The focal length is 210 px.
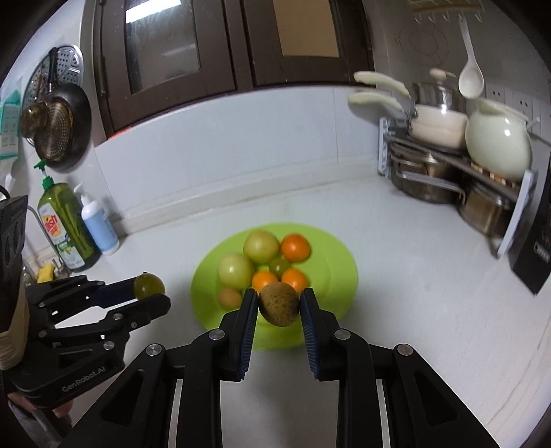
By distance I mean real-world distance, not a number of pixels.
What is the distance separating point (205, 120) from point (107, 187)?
0.967ft

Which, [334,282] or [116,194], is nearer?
[334,282]

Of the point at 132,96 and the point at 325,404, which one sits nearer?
the point at 325,404

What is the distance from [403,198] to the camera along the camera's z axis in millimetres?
420

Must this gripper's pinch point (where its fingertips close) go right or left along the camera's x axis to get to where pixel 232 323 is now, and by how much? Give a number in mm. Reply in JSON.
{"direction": "left", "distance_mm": 21}

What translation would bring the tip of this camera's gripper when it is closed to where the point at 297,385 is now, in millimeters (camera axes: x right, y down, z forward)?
(17, 104, 37)

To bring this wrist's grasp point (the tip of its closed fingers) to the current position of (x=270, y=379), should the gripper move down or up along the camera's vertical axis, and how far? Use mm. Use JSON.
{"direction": "down", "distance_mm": 103}

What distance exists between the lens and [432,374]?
0.150 feet

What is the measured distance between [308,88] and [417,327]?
48.8 centimetres

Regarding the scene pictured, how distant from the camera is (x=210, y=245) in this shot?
36.8cm

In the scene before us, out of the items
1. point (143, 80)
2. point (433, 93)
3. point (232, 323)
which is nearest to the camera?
point (232, 323)

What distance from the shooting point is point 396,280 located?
0.250 metres

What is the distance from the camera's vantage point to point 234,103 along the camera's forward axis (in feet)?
1.232

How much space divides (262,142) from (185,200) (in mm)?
221

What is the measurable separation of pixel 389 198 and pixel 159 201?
53.6 centimetres

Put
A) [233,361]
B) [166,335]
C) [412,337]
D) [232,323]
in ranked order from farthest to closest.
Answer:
[166,335] → [412,337] → [232,323] → [233,361]

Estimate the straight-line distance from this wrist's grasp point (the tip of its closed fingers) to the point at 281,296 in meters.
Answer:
0.015

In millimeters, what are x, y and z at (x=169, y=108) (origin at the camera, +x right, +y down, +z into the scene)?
(-261, -309, 389)

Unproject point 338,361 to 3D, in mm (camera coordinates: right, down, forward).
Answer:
(22, 45, 65)

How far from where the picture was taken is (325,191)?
484 millimetres

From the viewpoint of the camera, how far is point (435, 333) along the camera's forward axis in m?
0.174

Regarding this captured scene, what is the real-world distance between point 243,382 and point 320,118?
20.20 inches

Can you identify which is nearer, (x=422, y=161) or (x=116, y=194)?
(x=422, y=161)

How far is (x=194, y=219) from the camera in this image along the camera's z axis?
18.11 inches

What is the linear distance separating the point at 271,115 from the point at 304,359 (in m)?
0.448

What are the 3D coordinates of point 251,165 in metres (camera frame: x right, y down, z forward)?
(-0.061, -0.164, 0.464)

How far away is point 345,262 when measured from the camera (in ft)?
0.872
